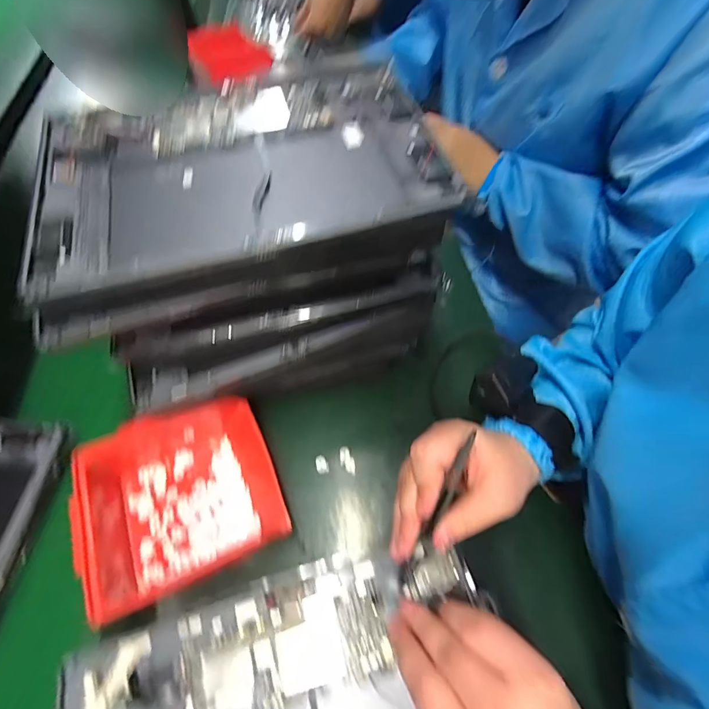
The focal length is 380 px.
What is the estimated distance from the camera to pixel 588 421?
0.302 meters

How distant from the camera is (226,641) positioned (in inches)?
9.74

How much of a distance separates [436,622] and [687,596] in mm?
130

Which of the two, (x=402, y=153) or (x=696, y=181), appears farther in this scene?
(x=696, y=181)

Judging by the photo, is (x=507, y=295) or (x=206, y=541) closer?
(x=206, y=541)

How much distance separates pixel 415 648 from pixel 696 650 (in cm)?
13.8

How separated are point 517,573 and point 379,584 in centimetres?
13.8

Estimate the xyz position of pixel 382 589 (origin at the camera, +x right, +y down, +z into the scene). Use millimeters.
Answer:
(19, 157, 260)

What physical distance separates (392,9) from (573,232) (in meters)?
0.614

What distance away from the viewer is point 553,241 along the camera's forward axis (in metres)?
0.461

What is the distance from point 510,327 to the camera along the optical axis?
670 mm

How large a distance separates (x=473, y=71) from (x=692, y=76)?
27.5 cm

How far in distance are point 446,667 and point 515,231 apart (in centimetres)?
44.3

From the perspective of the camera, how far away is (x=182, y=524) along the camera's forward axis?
1.072 feet

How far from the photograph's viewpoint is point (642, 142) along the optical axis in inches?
13.91

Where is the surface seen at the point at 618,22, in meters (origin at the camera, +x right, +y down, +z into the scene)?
(0.235, -0.295, 0.333)

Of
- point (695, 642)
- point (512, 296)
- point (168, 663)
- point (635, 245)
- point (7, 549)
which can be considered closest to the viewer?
point (695, 642)

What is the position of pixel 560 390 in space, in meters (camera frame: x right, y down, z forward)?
(0.171, 0.029, 0.317)

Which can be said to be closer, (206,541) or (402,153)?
(402,153)

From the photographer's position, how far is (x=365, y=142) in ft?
0.865

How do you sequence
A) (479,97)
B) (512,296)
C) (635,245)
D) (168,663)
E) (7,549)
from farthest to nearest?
(512,296), (479,97), (635,245), (7,549), (168,663)

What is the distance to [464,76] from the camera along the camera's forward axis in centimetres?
52.4

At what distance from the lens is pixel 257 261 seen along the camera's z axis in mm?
219
